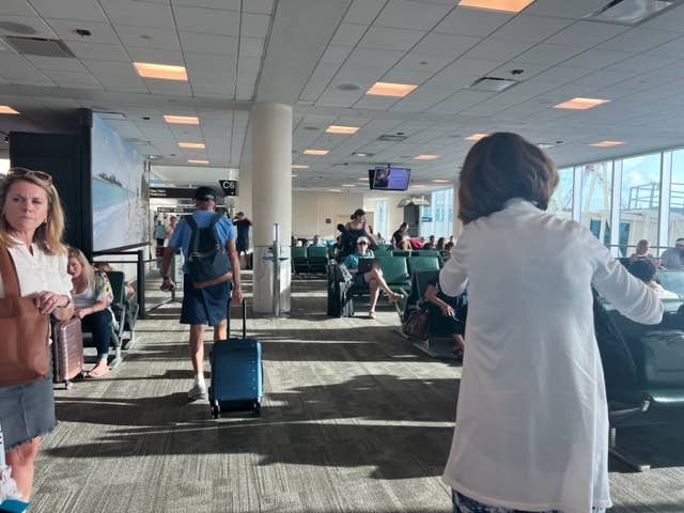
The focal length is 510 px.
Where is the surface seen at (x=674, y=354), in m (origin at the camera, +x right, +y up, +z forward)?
(2.00, -0.59, 3.05)

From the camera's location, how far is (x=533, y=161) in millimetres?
1206

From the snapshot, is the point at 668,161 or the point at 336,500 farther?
the point at 668,161

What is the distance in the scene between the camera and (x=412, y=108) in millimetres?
9273

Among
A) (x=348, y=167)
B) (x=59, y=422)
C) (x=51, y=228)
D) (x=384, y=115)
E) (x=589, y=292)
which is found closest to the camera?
(x=589, y=292)

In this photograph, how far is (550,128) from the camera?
1103 cm

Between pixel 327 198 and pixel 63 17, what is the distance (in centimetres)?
2799

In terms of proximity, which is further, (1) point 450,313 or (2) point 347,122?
(2) point 347,122

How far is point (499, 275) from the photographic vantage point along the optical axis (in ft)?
3.76

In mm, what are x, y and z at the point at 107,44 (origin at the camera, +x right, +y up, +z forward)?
(-2800, 2532, 6070)

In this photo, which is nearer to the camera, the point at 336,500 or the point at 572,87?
the point at 336,500

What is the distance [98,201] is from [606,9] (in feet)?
29.7

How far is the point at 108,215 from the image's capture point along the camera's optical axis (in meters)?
11.0

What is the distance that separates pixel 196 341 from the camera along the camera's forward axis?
13.2ft

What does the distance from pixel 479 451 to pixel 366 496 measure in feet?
5.45

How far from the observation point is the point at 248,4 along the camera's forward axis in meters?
4.92

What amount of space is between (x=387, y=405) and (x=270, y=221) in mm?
5274

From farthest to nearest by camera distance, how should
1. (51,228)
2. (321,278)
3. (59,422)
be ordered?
(321,278) > (59,422) > (51,228)

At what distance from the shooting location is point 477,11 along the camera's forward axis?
197 inches

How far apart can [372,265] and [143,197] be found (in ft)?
34.8

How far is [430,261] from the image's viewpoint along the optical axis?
7.68 m

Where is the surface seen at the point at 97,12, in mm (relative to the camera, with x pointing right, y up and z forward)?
(-2476, 2476, 5156)

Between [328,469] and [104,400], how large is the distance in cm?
212
